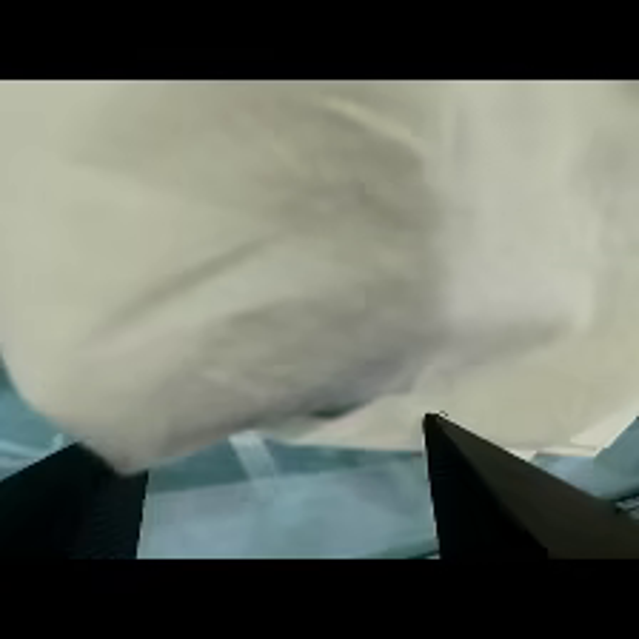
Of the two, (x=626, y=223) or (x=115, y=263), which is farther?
(x=626, y=223)

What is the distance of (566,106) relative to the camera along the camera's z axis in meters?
0.225

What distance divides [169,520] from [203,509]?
1.2cm

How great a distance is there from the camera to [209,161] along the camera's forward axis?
0.530ft

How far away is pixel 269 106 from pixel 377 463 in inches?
5.79

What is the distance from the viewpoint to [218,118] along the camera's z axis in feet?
0.516

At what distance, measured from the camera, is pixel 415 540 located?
1.007 feet

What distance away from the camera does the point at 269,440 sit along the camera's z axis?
0.718 ft

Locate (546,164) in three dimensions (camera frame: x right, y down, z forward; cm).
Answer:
(8.5, -5.7, 23.4)

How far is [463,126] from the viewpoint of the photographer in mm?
203

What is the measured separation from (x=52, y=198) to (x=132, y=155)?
2.0 centimetres

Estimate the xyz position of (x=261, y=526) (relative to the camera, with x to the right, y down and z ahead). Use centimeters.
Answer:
(-1.3, 6.8, 23.7)

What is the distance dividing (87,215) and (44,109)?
0.024 meters

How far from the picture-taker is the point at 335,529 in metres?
0.265

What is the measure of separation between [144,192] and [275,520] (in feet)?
0.434

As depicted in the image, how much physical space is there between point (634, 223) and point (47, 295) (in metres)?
0.239

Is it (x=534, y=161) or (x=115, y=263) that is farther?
(x=534, y=161)

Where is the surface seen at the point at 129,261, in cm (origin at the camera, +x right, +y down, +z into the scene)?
(-4.0, -1.6, 16.2)

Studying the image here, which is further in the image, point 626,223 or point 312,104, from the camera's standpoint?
point 626,223

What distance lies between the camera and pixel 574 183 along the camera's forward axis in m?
0.248

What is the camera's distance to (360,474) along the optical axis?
0.258m
